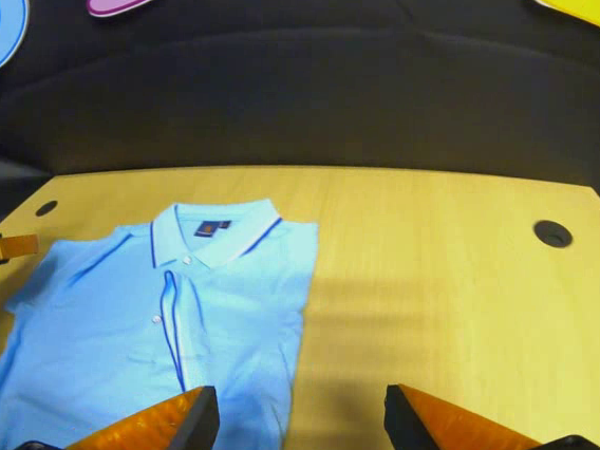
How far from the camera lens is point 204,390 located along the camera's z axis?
0.419 feet

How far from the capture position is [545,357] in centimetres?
21.2

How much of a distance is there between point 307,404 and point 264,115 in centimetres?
39.2

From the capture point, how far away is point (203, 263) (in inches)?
14.09

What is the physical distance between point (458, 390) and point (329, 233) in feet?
0.771

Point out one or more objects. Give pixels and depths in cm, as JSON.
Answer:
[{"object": "shirt", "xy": [148, 331], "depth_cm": 28.3}]

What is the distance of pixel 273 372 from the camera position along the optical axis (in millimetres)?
239

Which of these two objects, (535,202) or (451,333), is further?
(535,202)

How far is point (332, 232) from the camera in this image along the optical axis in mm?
384

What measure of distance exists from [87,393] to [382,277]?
0.989ft

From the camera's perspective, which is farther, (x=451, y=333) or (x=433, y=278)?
(x=433, y=278)

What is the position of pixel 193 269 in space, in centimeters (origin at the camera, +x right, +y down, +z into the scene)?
(-11.6, 5.5, 35.2)

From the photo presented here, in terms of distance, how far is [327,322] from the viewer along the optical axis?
10.91 inches

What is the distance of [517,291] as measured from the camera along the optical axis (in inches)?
10.99

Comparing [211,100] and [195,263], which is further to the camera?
[211,100]

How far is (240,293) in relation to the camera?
319 millimetres

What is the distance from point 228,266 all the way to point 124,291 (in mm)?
125

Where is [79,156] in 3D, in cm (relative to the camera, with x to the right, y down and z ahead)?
(-44.3, -16.4, 56.9)
